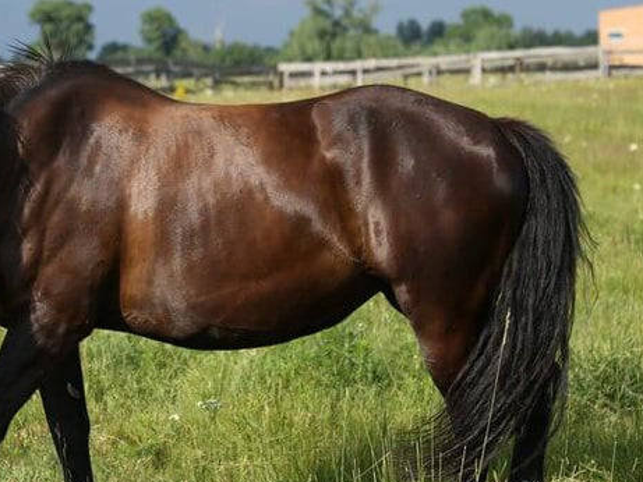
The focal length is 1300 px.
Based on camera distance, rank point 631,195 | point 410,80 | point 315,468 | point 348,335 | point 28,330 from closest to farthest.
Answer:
point 28,330 < point 315,468 < point 348,335 < point 631,195 < point 410,80

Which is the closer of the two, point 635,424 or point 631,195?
point 635,424

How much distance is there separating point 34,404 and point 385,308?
3.24 metres

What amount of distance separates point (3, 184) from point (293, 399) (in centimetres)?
250

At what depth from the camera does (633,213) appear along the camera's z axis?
46.3 ft

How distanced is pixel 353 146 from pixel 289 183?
1.00ft

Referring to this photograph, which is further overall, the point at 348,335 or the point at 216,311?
the point at 348,335

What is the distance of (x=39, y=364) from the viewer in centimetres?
490

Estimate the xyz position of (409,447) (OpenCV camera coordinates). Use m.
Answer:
(0.41, 0.97, 6.11)

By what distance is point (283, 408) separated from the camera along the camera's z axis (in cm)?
681

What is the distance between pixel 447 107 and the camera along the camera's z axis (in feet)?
17.8

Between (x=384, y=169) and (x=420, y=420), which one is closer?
(x=384, y=169)

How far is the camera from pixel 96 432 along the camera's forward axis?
6.84 metres

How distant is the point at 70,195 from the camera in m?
4.99

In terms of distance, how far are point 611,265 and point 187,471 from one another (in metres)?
5.75

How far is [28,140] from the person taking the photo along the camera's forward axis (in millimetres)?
5047

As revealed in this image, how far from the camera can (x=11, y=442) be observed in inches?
266

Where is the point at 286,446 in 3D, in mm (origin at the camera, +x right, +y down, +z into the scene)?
(-172, 1019, 6417)

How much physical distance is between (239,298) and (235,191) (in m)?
0.42

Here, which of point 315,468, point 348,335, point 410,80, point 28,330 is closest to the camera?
point 28,330

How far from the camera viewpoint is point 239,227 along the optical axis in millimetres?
5071

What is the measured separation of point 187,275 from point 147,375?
112 inches

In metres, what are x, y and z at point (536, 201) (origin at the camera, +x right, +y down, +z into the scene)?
(0.87, -0.16, 5.44)
